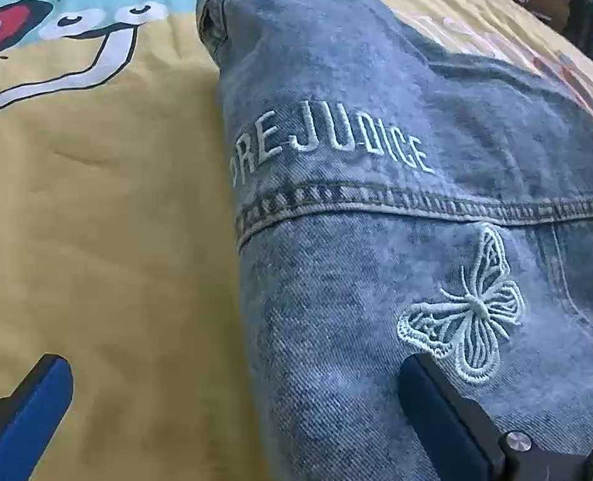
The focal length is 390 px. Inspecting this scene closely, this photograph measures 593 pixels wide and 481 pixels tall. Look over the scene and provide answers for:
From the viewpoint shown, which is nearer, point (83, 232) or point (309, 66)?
point (309, 66)

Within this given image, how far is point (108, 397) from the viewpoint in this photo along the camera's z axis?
0.136 m

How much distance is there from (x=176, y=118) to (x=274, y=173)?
0.486ft

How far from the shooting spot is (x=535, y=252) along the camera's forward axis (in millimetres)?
153

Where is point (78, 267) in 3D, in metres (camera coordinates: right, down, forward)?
(-0.107, 0.013, 0.168)

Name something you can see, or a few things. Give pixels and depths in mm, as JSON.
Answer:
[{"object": "denim jacket", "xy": [418, 212], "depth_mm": 132}]

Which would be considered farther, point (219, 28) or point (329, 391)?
point (219, 28)

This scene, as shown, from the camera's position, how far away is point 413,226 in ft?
0.418

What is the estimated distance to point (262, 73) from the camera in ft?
0.470

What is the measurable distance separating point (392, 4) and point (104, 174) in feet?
1.387

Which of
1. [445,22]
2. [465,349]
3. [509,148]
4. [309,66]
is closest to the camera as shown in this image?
[465,349]

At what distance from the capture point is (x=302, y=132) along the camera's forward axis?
0.127 m

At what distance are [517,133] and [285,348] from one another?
16.8 centimetres

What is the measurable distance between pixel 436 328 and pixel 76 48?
14.78 inches

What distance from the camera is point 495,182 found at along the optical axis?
6.37 inches

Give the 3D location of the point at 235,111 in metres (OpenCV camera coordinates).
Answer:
(-0.023, -0.051, 0.145)

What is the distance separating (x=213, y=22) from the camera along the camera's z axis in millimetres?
197

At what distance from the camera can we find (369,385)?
0.307 feet
